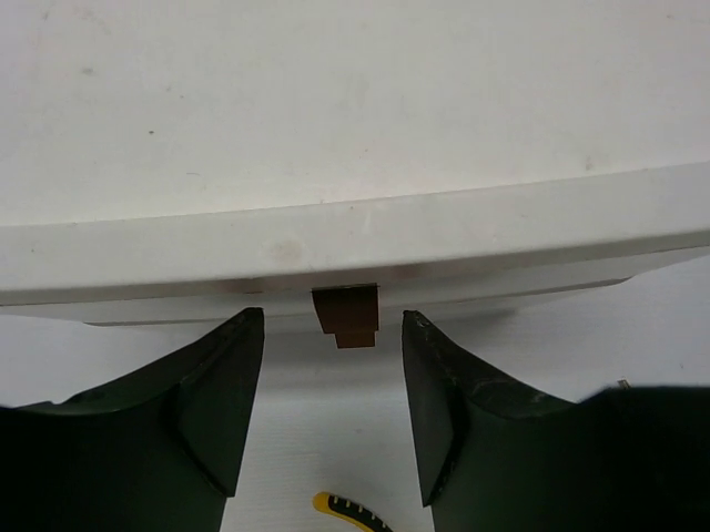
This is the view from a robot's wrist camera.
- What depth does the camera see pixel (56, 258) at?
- 104 mm
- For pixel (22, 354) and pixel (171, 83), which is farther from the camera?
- pixel (22, 354)
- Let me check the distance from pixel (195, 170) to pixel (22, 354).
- 332 mm
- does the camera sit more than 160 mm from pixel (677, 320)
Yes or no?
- yes
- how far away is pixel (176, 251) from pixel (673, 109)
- 135 mm
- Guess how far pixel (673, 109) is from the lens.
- 116 mm
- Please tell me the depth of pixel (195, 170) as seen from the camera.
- 122 mm
